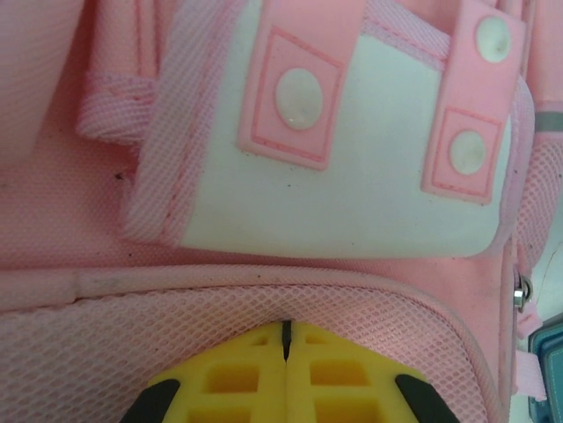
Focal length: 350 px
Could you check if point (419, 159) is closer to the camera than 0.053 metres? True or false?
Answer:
false
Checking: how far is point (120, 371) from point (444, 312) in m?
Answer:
0.085 metres
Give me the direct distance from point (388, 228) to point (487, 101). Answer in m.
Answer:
0.042 metres
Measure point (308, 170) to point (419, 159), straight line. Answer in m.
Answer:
0.031 metres
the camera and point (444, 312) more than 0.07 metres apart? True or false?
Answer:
true
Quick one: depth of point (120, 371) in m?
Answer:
0.072 metres
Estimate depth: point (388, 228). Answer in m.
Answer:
0.091 metres
